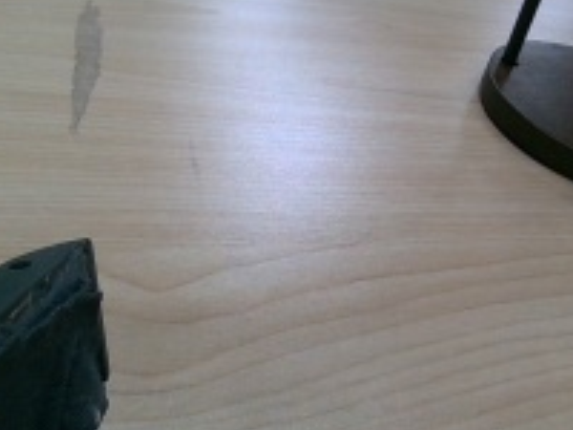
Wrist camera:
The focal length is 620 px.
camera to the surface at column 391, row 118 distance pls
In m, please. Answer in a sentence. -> I'd estimate 0.240 m.
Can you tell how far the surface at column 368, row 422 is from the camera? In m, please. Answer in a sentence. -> The surface at column 368, row 422 sits about 0.136 m away.
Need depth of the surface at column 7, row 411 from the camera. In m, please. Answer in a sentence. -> It's about 0.068 m away.
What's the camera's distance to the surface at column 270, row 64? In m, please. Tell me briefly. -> 0.255 m, roughly.
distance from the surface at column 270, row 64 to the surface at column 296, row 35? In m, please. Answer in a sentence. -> I'd say 0.033 m.
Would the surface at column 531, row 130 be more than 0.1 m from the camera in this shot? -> Yes
